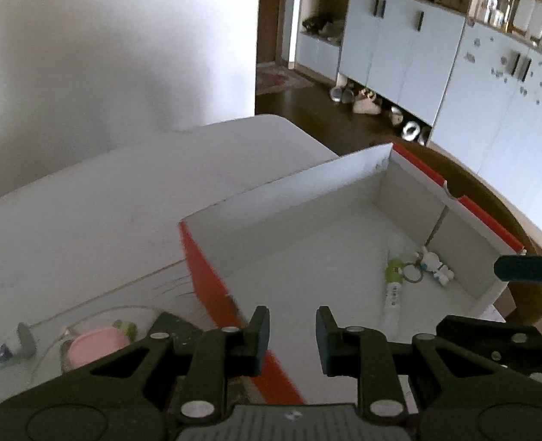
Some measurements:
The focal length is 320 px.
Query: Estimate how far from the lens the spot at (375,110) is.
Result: 221.3 cm
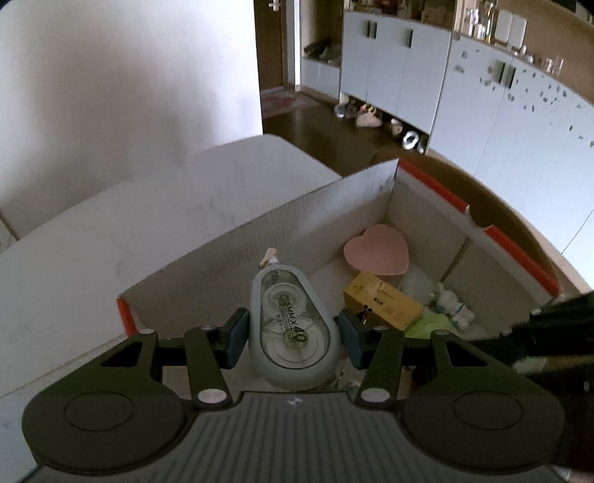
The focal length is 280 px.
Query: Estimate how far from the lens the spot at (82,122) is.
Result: 73.2 cm
